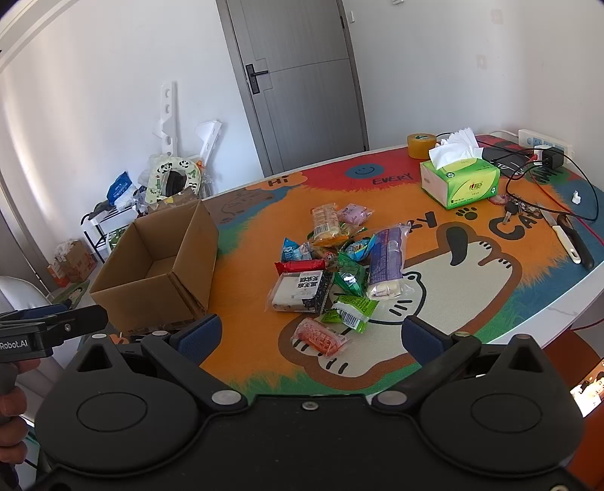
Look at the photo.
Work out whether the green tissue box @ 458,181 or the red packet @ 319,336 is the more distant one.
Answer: The green tissue box is farther.
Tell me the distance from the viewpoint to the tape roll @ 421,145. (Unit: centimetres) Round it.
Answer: 63 cm or so.
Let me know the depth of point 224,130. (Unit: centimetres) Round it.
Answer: Around 185 cm.
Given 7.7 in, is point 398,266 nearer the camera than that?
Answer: no
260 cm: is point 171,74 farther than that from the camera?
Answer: no
